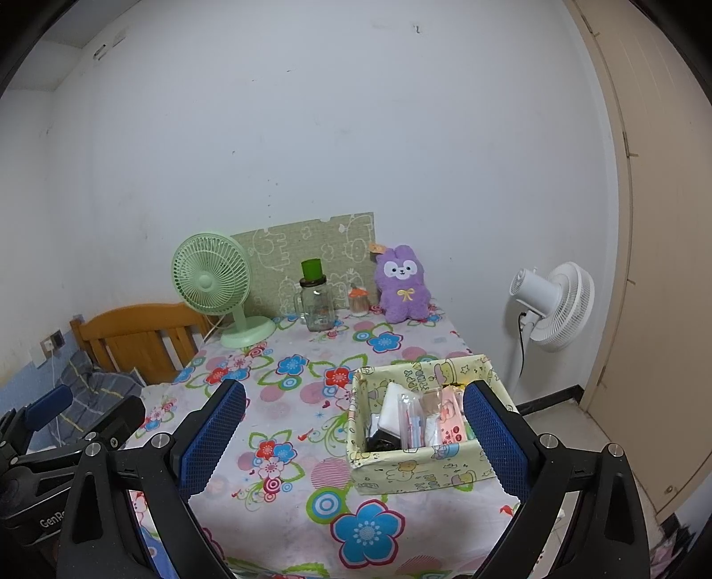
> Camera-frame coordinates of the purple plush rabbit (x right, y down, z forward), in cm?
(12.1, -9.3, 72.2)
